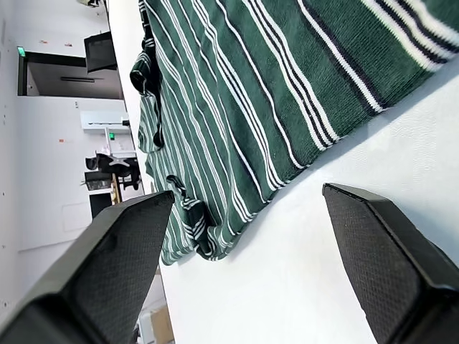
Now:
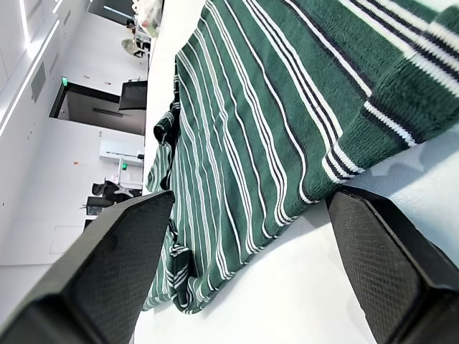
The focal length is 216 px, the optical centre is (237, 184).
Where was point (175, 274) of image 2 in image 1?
[193, 226]
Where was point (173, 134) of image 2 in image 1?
[154, 81]
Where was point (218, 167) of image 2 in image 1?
[216, 101]
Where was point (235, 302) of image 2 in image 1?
[261, 241]
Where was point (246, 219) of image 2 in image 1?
[262, 154]
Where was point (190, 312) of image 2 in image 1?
[216, 258]
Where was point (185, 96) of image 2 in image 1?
[157, 26]
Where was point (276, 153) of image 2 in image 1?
[292, 58]
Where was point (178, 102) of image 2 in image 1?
[150, 38]
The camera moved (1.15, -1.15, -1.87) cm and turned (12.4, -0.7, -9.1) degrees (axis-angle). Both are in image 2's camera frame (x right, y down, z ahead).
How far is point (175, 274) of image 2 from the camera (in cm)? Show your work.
In image 1: (193, 226)
Lens distortion: small
Corrected for the turn = (193, 226) rotated by (-12.4, 0.7, 9.1) degrees = (183, 269)
Shift in x = 183 - 175 = 8 px, too small to triangulate
Depth ~ 21.7 cm
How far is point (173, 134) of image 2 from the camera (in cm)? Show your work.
In image 1: (154, 81)
Lens distortion: small
Corrected for the turn = (154, 81) rotated by (-12.4, 0.7, 9.1) degrees = (176, 124)
Shift in y = 124 - 134 = -10 px
Pixels from centre = 124 - 184 = -60 px
Depth = (focal length * move down - pixels from centre * move ahead) / shift = (216 * (-1.15) - (-60) * (-1.87)) / (-10) = (-248.4 - 112.2) / (-10) = -360.6 / (-10) = 36.1 cm
